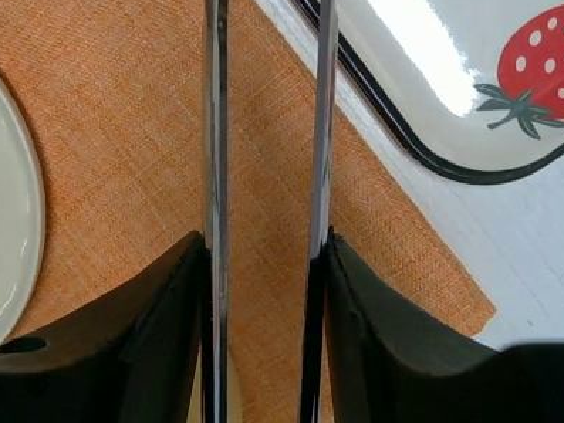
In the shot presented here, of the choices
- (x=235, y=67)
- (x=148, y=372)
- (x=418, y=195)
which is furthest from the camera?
(x=418, y=195)

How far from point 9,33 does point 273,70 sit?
119 mm

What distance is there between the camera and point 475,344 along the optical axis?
81 millimetres

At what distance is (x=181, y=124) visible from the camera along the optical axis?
0.804 feet

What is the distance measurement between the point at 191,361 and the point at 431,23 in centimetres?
17.9

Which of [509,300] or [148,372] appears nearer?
[148,372]

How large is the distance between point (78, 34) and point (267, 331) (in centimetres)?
16.0

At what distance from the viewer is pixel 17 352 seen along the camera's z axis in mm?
71

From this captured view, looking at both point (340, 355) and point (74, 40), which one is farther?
point (74, 40)

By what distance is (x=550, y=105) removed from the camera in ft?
0.778

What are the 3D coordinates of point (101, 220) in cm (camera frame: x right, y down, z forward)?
(-8.4, 0.4, 26.2)

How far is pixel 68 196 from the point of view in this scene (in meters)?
0.260

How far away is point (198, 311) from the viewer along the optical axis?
0.434ft

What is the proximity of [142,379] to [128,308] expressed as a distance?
0.014 m

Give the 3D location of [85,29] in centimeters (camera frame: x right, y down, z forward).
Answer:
(-8.5, -7.9, 23.6)

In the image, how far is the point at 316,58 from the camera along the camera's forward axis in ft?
0.773

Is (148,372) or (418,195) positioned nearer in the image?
(148,372)

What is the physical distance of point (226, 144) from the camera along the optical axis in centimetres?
24.4

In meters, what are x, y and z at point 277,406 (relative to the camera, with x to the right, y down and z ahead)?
(-0.002, 0.095, 0.275)

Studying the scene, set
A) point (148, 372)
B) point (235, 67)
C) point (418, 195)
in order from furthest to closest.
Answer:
point (418, 195) > point (235, 67) > point (148, 372)

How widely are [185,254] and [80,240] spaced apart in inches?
6.21

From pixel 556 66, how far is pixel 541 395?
239 mm

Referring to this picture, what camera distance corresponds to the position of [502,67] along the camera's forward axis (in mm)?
237
